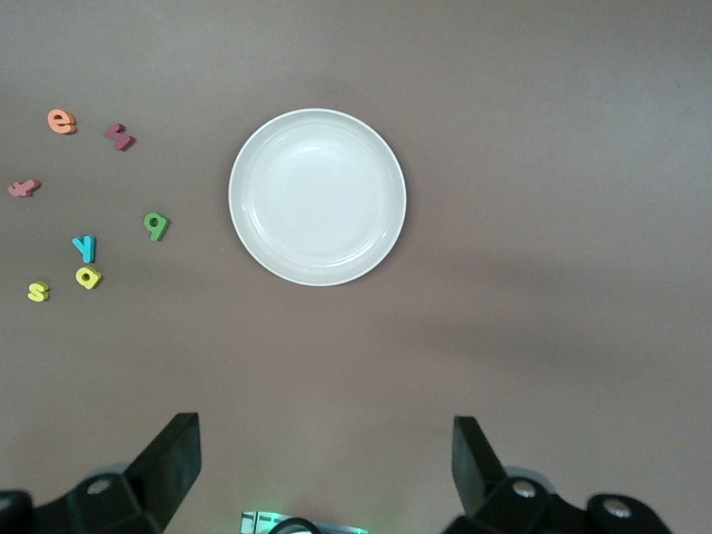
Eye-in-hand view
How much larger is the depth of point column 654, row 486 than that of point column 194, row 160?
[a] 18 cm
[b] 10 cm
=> b
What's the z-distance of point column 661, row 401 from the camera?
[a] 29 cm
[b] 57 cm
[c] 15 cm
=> b
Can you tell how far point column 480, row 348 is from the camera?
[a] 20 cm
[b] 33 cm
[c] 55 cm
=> c
